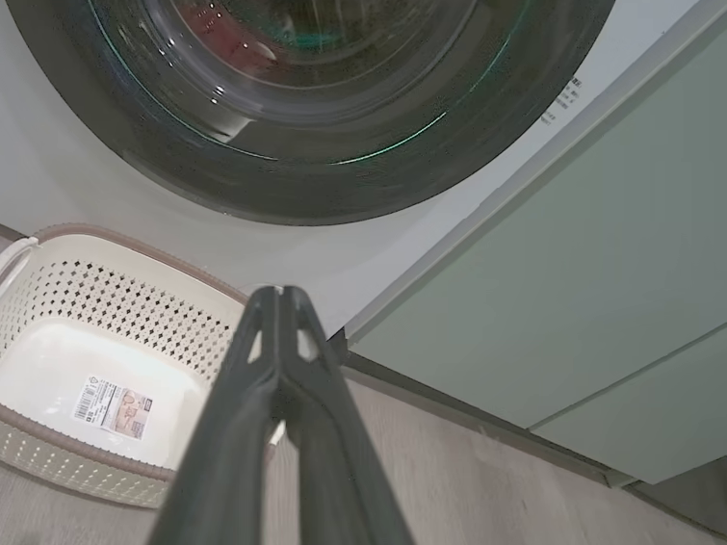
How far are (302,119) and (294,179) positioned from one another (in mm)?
61

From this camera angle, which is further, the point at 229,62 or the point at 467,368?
the point at 467,368

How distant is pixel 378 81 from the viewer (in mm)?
448

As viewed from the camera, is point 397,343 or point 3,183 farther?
point 397,343

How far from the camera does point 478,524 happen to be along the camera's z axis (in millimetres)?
807

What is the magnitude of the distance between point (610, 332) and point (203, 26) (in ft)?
2.162

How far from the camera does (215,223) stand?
0.535 metres

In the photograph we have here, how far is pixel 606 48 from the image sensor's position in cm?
42.0

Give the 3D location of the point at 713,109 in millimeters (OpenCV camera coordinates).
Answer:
(327, -154, 475)

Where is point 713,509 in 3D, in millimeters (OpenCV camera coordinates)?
(800, 546, 1209)

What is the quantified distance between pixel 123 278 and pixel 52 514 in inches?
9.68

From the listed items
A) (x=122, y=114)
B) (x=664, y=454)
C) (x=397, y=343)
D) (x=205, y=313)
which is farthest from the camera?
(x=664, y=454)

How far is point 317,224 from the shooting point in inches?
19.61

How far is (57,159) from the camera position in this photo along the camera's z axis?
46.5cm

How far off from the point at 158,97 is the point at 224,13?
0.100 metres

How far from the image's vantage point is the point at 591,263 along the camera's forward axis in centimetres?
61.6

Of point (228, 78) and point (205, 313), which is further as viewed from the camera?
point (205, 313)

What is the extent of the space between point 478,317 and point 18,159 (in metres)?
0.603

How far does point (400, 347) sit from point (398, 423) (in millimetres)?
175

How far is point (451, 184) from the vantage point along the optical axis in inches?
18.67

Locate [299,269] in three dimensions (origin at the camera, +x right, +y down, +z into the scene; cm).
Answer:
(-8.1, -0.4, 59.4)

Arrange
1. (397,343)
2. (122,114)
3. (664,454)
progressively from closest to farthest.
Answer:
(122,114) → (397,343) → (664,454)

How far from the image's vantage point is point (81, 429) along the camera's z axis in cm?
47.7
